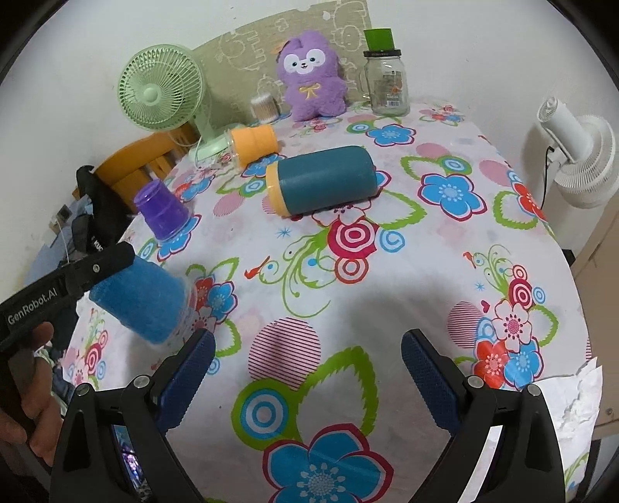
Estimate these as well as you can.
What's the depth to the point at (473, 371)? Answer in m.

0.122

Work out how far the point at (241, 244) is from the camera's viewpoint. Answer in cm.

25.9

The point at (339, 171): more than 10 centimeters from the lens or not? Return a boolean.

true

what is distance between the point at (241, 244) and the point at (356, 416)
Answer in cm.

20.6

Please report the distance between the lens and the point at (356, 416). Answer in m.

0.131

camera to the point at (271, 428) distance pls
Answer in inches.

5.4

